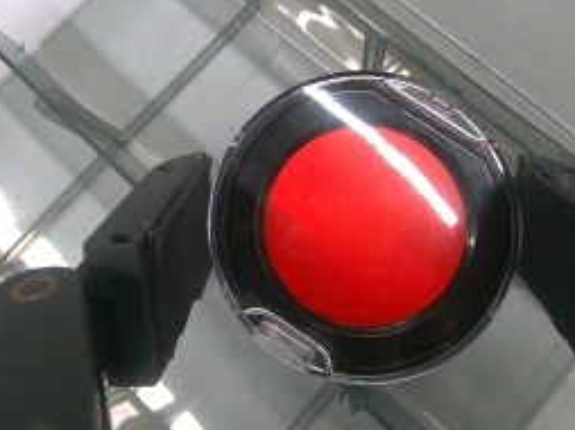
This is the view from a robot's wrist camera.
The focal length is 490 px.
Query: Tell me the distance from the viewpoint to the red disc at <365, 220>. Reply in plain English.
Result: From the lens, the red disc at <365, 220> is about 8.5 centimeters away.
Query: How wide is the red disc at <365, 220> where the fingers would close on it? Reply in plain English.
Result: The breadth of the red disc at <365, 220> is about 3.5 centimeters.
